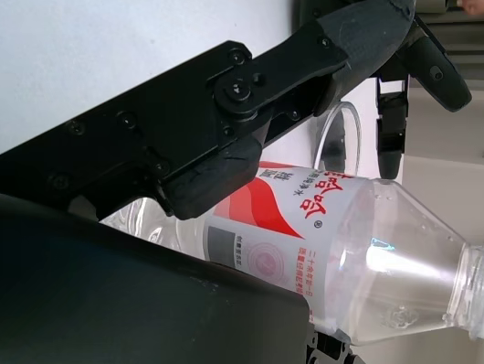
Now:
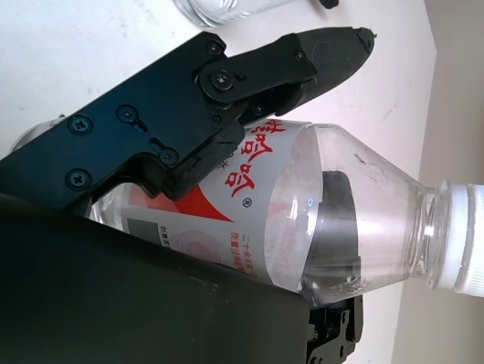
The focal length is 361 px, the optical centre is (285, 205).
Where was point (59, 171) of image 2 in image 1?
on the gripper
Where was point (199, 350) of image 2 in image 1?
on the gripper
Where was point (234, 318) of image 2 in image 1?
on the gripper
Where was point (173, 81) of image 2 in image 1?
moved
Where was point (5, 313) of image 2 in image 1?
on the gripper
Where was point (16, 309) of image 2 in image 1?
on the gripper
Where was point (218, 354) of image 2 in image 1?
on the gripper
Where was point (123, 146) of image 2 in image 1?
on the gripper
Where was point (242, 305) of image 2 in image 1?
on the gripper
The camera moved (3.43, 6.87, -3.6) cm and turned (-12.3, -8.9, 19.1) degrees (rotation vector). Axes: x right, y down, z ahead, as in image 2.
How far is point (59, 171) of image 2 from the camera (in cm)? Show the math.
Match in image 1: it moves with the camera, so can't triangulate
Estimated depth ~ 6.6 cm
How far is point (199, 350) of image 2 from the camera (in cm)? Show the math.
Match in image 1: it moves with the camera, so can't triangulate
Estimated depth ~ 6.7 cm
